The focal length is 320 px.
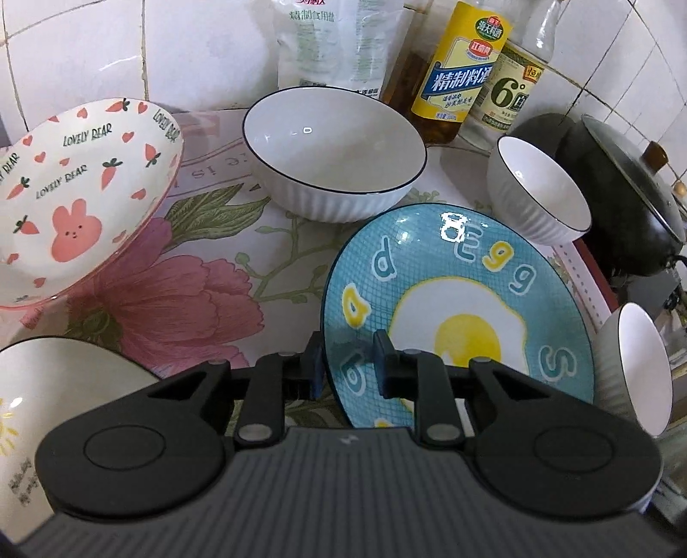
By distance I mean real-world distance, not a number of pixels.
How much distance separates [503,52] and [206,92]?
0.311 metres

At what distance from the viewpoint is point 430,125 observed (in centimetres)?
30.2

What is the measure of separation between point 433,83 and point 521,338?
9.18 inches

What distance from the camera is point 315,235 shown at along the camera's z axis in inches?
8.53

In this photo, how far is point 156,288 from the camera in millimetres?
166

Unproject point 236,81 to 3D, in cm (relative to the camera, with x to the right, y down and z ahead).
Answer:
(-10.5, -17.6, 26.0)

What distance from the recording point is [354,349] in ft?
0.495

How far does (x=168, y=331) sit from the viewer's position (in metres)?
0.156

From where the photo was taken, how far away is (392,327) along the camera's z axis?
0.177m

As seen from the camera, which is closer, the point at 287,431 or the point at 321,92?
the point at 287,431

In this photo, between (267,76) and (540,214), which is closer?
(540,214)

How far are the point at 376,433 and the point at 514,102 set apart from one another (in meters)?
0.371

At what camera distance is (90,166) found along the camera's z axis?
18.9 centimetres

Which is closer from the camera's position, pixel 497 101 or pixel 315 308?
pixel 315 308

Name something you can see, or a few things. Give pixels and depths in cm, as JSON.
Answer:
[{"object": "egg plate", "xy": [463, 310], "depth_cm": 20.1}, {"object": "wide cone-shaped bowl", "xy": [86, 188], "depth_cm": 18.0}]

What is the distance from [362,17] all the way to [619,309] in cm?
32.1

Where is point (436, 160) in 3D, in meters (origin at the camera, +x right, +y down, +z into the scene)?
(0.092, -0.106, 0.307)

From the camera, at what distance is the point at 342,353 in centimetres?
14.3
